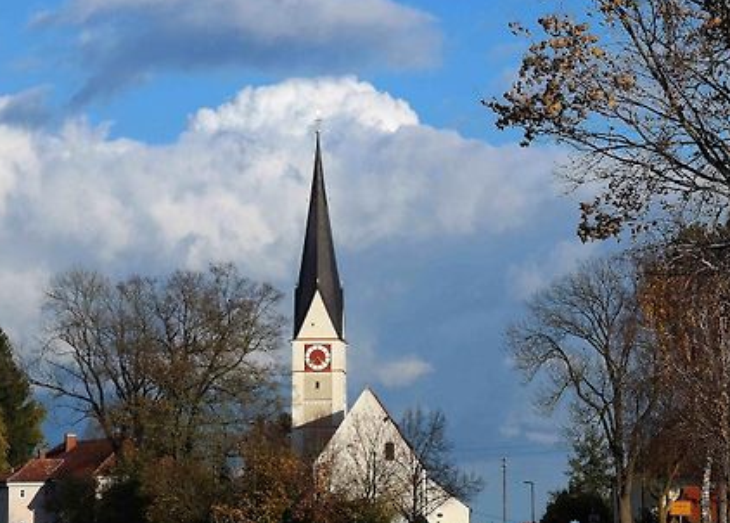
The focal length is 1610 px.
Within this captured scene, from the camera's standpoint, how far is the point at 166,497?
79.4 meters

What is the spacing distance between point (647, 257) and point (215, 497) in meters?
62.6

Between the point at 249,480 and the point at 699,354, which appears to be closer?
the point at 699,354

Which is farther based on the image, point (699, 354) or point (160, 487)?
point (160, 487)

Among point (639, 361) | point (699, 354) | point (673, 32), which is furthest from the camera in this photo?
point (639, 361)

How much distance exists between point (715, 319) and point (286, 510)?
59216 millimetres

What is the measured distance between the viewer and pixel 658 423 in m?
65.8

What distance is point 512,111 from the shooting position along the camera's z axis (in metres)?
16.9

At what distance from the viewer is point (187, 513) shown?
7958 cm

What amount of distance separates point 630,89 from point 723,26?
3.92ft

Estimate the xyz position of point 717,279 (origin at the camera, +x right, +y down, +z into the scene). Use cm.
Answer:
(423, 22, 1939)

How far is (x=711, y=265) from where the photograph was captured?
1898cm

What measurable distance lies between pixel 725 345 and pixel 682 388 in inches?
642

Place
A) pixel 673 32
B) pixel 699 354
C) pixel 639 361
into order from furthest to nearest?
pixel 639 361 > pixel 699 354 > pixel 673 32

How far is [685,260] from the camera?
63.2 ft

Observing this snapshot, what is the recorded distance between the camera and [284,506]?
78.9m

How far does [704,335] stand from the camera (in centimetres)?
2537

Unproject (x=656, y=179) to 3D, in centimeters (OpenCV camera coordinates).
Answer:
(329, -93, 1816)

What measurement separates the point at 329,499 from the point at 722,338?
189ft

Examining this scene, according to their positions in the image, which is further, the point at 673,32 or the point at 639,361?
the point at 639,361

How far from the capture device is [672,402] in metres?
49.8

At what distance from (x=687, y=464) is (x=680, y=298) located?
56881mm

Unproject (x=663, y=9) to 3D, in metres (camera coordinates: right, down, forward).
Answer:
(3.25, -2.74, 17.47)
